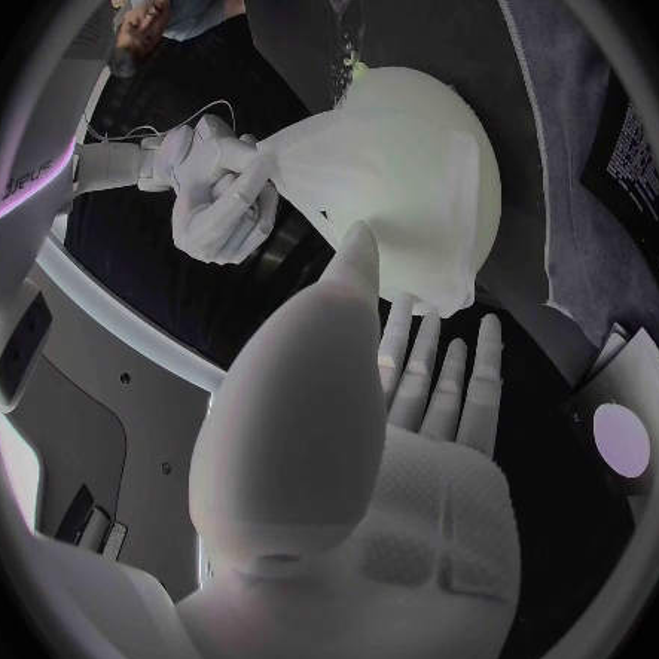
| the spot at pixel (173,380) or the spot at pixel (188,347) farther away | the spot at pixel (188,347) |
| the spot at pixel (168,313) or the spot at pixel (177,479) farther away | the spot at pixel (168,313) |
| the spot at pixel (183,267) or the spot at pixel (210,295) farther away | the spot at pixel (210,295) |
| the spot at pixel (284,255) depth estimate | 1223 millimeters |
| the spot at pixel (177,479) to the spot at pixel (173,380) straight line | 489 millimeters |
